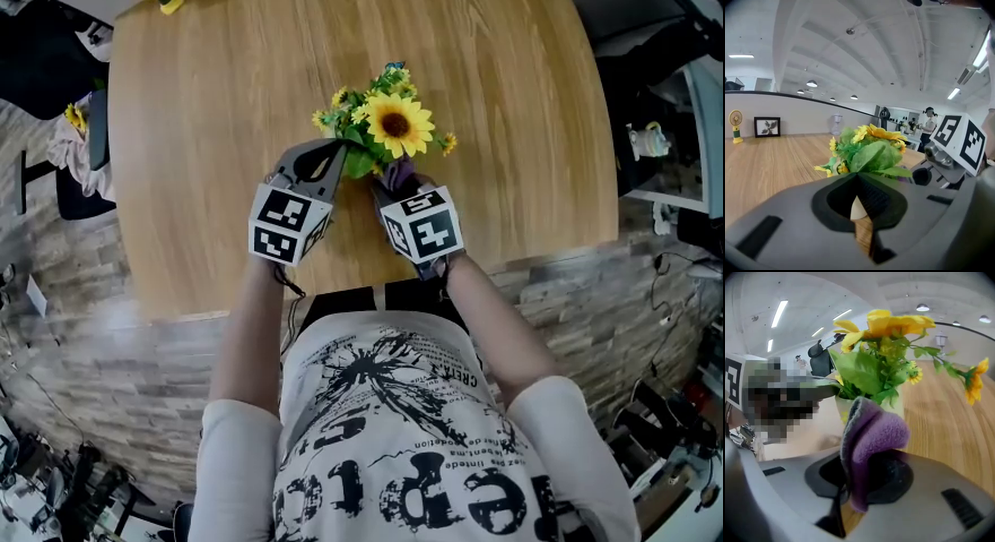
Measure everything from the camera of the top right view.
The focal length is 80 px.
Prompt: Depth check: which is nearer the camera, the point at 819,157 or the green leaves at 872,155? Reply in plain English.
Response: The green leaves at 872,155 are nearer.

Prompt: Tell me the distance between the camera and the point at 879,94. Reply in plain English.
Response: Looks like 5.1 metres.

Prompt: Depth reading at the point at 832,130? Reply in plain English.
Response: The camera is 0.7 metres from the point at 832,130.

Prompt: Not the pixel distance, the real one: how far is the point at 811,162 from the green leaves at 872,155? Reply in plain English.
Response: roughly 0.2 metres

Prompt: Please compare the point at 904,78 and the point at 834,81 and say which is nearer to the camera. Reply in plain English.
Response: Should be the point at 904,78.

